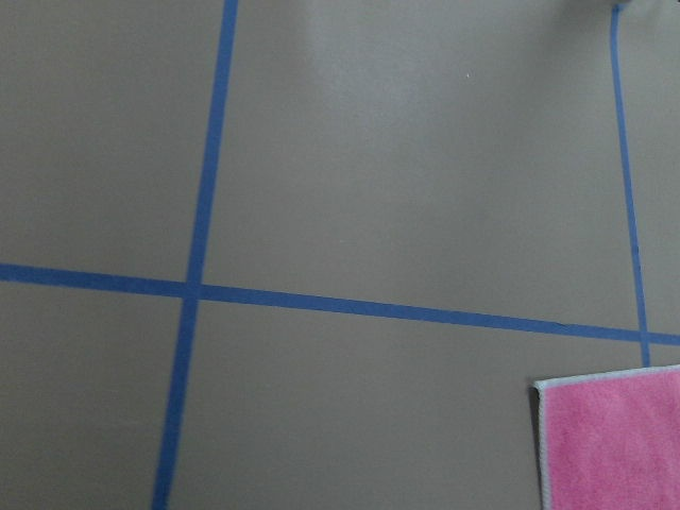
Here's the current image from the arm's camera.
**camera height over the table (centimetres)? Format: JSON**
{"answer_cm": 32.8}

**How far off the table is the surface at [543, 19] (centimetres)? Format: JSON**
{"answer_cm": 0.0}

